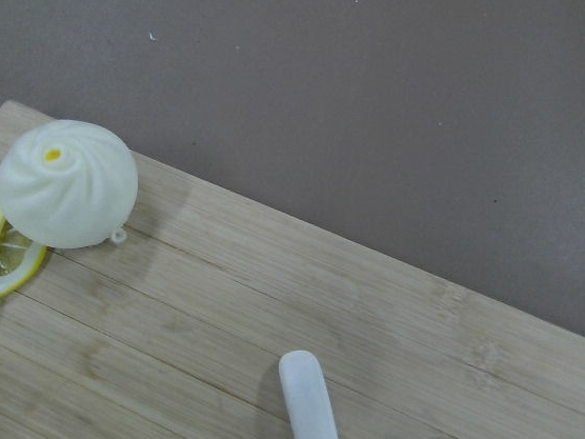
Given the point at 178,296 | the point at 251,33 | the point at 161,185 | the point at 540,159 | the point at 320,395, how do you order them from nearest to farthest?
the point at 320,395
the point at 178,296
the point at 161,185
the point at 540,159
the point at 251,33

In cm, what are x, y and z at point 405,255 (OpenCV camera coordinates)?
(5.7, 1.8, 24.7)

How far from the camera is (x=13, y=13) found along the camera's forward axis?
0.980 feet

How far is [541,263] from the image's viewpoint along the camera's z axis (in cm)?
24.9

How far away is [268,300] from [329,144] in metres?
0.098

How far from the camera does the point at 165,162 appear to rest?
26.2 cm

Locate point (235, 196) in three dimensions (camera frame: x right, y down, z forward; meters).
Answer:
(-0.028, -0.011, 0.240)

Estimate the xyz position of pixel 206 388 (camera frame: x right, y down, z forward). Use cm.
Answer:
(-3.6, 7.1, 20.4)

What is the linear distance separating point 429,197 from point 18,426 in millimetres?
217

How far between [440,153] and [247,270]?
0.128 m

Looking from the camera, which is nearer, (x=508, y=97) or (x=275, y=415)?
(x=275, y=415)

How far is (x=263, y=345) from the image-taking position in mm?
212

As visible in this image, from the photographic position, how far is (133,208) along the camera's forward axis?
234 mm

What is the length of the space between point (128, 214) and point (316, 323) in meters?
0.098

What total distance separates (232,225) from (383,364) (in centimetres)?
9.3

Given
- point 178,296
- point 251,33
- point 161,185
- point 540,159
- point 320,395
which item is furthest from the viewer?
point 251,33

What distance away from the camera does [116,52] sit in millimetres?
290

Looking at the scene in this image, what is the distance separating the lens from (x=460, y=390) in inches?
8.23

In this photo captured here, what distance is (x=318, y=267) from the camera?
22.8 cm

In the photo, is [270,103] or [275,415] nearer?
[275,415]

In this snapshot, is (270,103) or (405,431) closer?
(405,431)

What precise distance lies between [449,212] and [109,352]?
0.179 metres

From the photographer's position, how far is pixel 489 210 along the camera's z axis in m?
0.260
